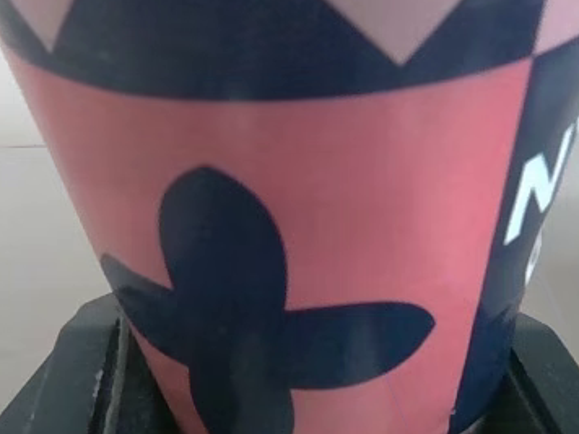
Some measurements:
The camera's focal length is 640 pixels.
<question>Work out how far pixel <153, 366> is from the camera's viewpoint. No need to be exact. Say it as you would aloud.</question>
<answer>Six centimetres.</answer>
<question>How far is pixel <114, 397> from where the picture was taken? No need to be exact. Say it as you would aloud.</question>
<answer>Six centimetres.</answer>
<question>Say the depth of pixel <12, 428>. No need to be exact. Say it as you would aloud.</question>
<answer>Six centimetres.</answer>
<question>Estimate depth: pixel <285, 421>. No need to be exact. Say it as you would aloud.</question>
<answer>Six centimetres.</answer>
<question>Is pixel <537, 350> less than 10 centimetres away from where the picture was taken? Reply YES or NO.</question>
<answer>YES.</answer>
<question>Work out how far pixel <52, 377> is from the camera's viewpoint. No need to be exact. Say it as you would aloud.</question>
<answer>Six centimetres.</answer>
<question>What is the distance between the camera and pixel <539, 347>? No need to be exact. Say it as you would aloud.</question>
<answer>Seven centimetres.</answer>
